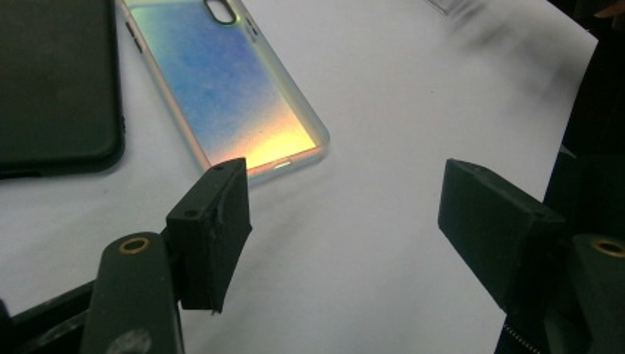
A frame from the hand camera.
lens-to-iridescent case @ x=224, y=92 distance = 18.6cm
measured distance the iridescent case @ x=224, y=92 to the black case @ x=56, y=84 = 7.8cm
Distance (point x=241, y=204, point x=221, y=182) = 1.2cm
